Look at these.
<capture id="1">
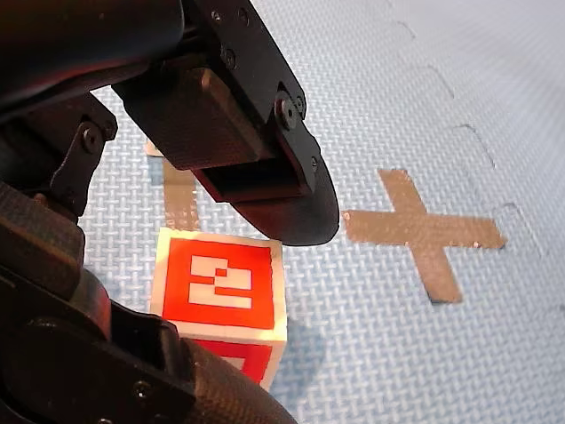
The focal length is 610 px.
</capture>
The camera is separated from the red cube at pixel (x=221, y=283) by 137 mm.
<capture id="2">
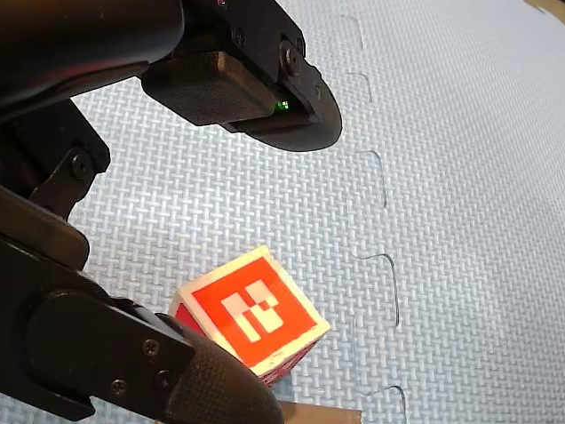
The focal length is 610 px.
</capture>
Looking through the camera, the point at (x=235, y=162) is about 210 mm away.
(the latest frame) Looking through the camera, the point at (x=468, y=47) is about 311 mm away.
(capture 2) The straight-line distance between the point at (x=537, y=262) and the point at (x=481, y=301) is 43 mm.
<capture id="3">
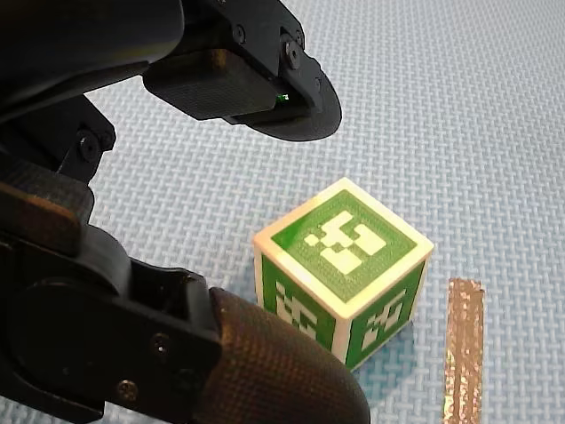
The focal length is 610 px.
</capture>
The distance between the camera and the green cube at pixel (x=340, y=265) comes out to 143 mm.
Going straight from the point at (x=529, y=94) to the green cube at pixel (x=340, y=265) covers 170 mm.
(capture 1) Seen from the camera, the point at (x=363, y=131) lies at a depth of 266 mm.
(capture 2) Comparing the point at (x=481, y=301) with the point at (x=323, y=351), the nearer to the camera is the point at (x=323, y=351).
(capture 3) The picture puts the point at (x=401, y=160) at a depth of 221 mm.
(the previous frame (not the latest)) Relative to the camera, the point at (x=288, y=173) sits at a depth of 215 mm.
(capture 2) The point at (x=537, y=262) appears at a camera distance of 235 mm.
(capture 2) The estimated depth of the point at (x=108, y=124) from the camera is 201 mm.
